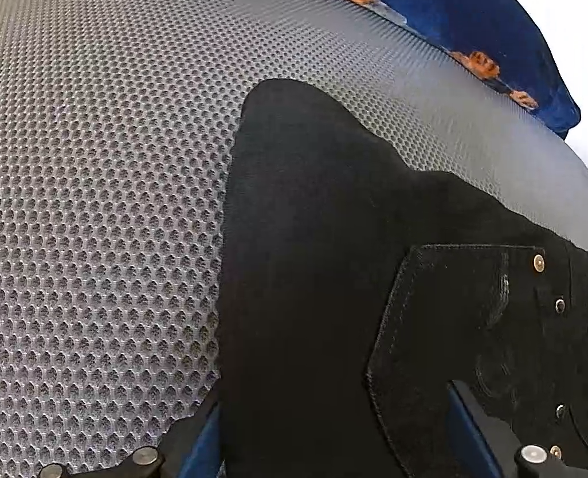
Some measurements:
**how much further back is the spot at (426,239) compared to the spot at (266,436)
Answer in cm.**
5.8

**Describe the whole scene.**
A black garment with stitching and metal buttons lies on a grey, mesh-textured surface. A dark blue fabric item with an orange floral pattern is at the top right, and parts of the gripper show along the bottom edge.

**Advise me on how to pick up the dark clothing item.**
Pinch a fold of the fabric away from the metal buttons and lift it slowly so it doesn't snag.

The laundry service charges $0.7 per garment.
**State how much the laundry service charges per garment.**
The laundry service charges $0.7 per garment.

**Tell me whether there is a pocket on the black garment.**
Yes, the black garment has a pocket on it.

